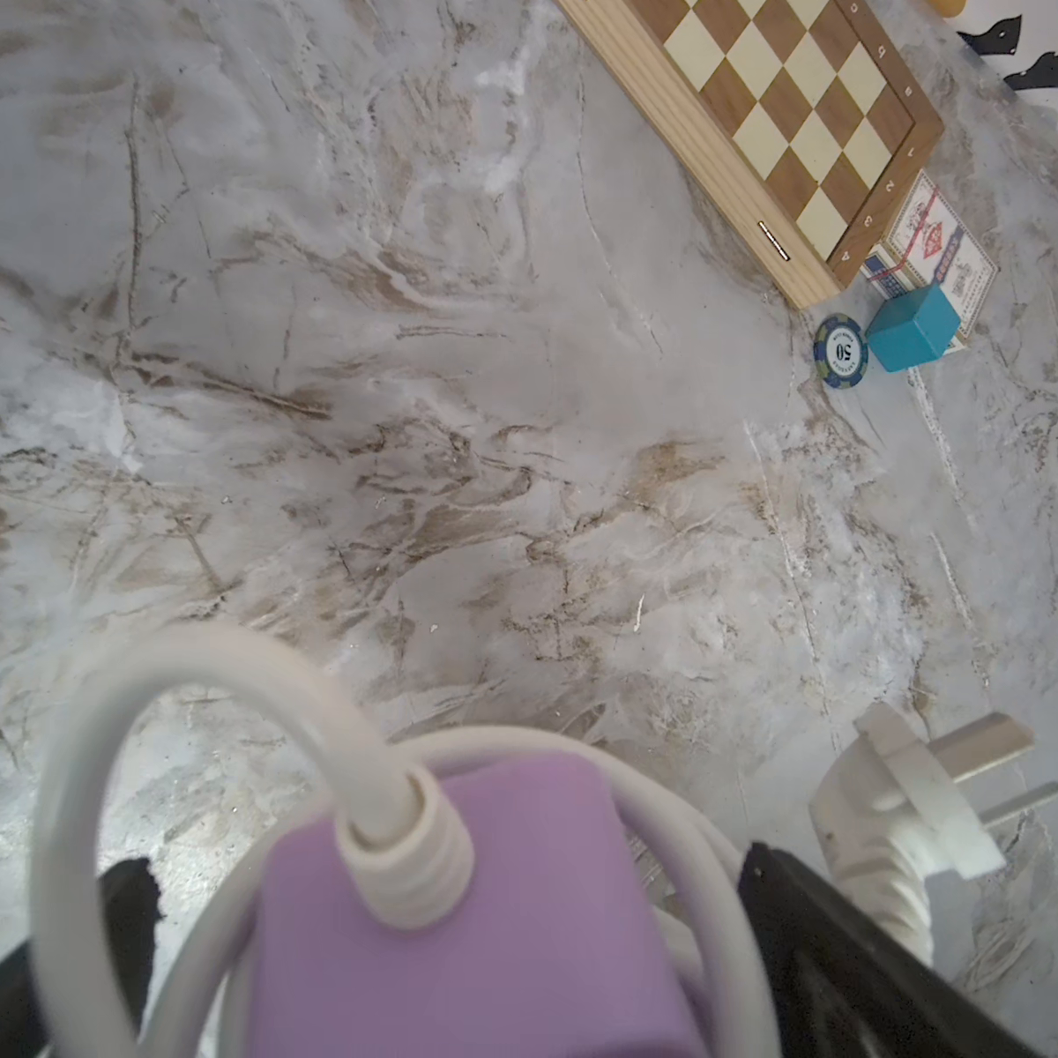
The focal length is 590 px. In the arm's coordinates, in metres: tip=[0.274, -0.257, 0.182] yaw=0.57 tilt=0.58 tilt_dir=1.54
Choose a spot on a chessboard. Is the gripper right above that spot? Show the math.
Chessboard: pixel (778, 93)
Where the gripper would land: (315, 676)
Gap right in the image ≈ 0.221 m
Gap up in the image ≈ 0.263 m
Image right, in the arm's axes = (cos(yaw), sin(yaw)) = (cos(0.57), sin(0.57)) = (0.842, 0.540)
Image up, in the arm's axes = (-sin(yaw), cos(yaw)) = (-0.540, 0.842)
Move = gap right × image right + gap up × image up = 0.221 × (0.842, 0.540) + 0.263 × (-0.540, 0.842) = (0.044, 0.341) m
Goal = tip + move = (0.274, -0.257) + (0.044, 0.341) = (0.318, 0.084) m
Length of the move = √(0.044² + 0.341²) = 0.344 m
Lined up (within 0.02 m)? 0.344 ≥ 0.02, so no
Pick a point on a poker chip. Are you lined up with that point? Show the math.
Poker chip: pixel (843, 350)
Where the gripper would land: (315, 676)
Gap right in the image ≈ 0.299 m
Gap up in the image ≈ 0.160 m
Image right, in the arm's axes = (cos(yaw), sin(yaw)) = (cos(0.57), sin(0.57)) = (0.842, 0.540)
Image up, in the arm's axes = (-sin(yaw), cos(yaw)) = (-0.540, 0.842)
Move = gap right × image right + gap up × image up = 0.299 × (0.842, 0.540) + 0.160 × (-0.540, 0.842) = (0.165, 0.296) m
Goal = tip + move = (0.274, -0.257) + (0.165, 0.296) = (0.439, 0.039) m
Length of the move = √(0.165² + 0.296²) = 0.339 m
Lined up (within 0.02 m)? 0.339 ≥ 0.02, so no
